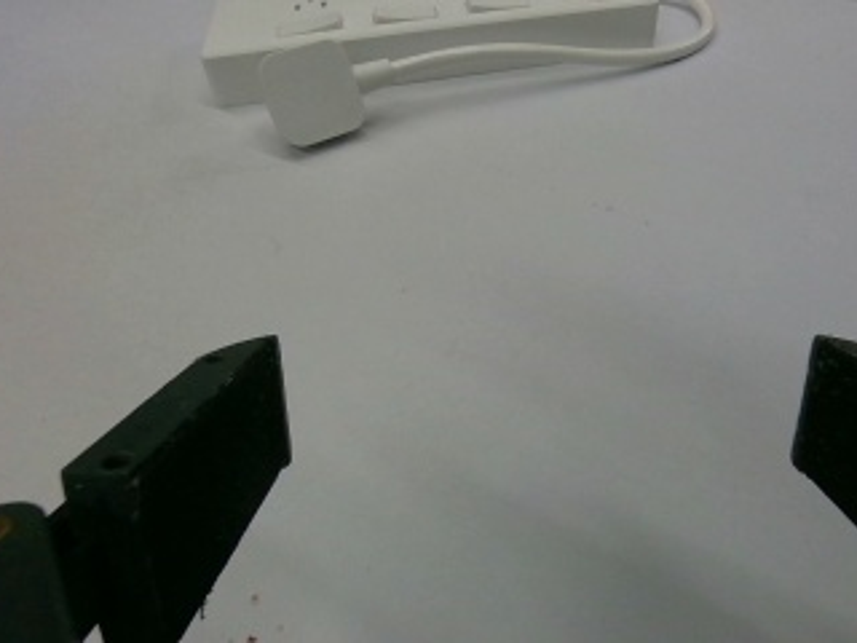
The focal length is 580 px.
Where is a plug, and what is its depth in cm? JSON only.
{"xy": [314, 87], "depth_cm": 22.9}
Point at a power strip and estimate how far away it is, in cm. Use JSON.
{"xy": [381, 28], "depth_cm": 26.3}
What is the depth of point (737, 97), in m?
0.26
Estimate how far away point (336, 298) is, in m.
0.18
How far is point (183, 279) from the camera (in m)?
0.19
